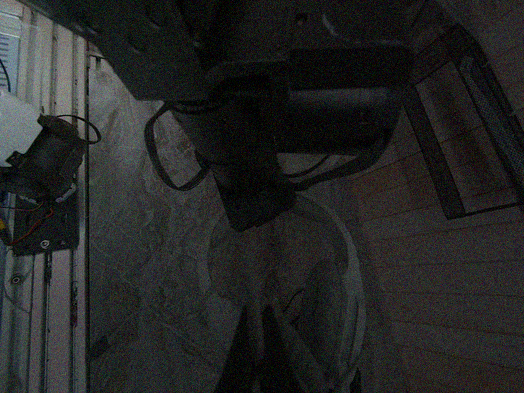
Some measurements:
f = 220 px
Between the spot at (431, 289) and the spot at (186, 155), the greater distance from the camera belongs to the spot at (431, 289).
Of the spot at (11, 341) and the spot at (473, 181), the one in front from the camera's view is the spot at (11, 341).
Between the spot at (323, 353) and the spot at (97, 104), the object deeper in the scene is the spot at (97, 104).
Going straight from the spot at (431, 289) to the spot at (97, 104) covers 892 millimeters.
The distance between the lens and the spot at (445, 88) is 567 millimeters.
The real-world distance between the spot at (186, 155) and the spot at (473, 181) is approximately 671 millimeters.
